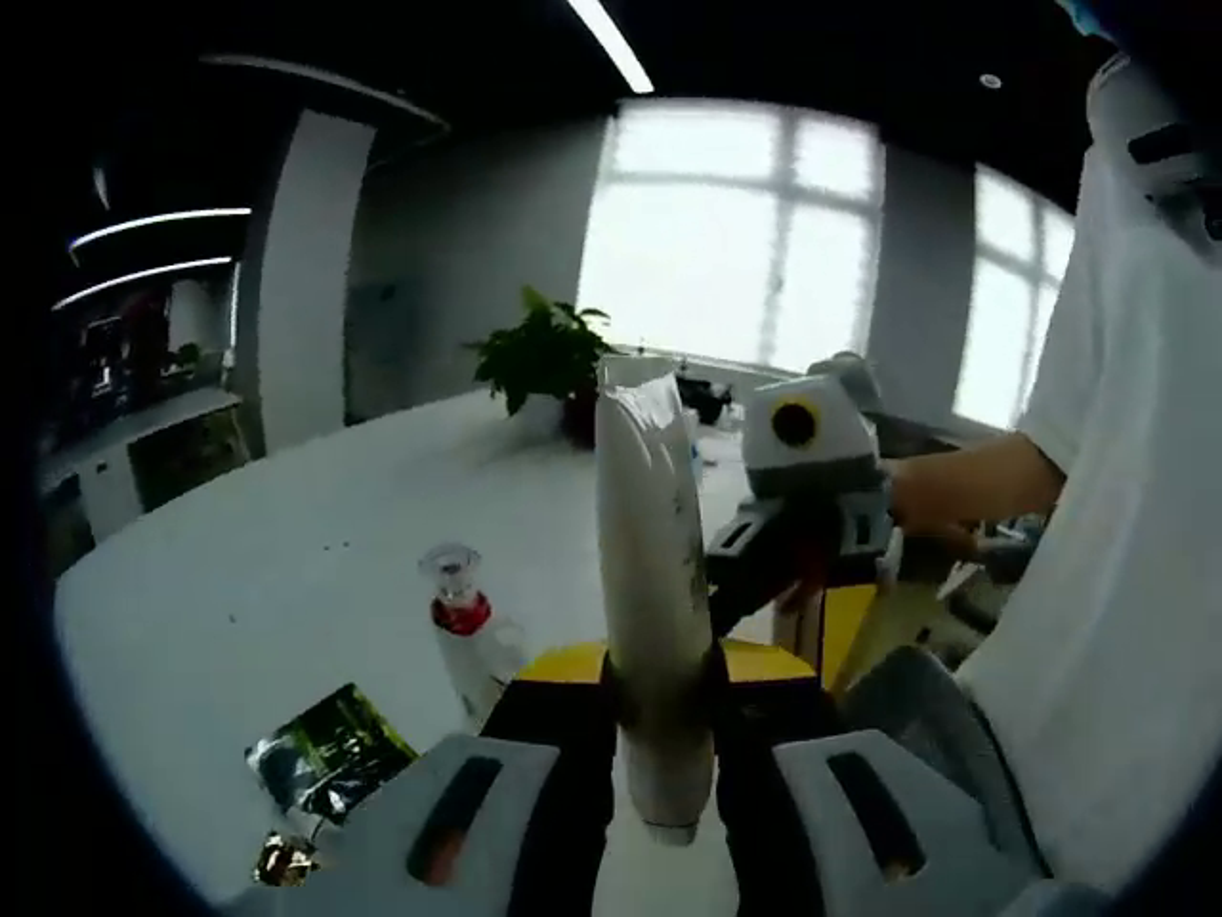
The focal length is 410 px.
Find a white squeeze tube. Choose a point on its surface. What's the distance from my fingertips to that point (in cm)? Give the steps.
Where the fingertips would meet: pixel (642, 627), depth ~ 12.4 cm
White squeeze tube: pixel (652, 543), depth ~ 9.2 cm
Ahead = object depth - fingertip depth = 9.2 - 12.4 = -3.2 cm
Right of the fingertips ~ 0.3 cm
Down from the fingertips ~ -3.4 cm
Distance = sqrt(ahead**2 + right**2 + down**2) = sqrt((-3.2)**2 + 0.3**2 + (-3.4)**2) = 4.7 cm
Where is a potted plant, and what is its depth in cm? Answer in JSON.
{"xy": [545, 358], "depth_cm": 93.1}
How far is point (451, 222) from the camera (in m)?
2.176
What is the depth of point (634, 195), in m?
1.980
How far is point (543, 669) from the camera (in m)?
0.093
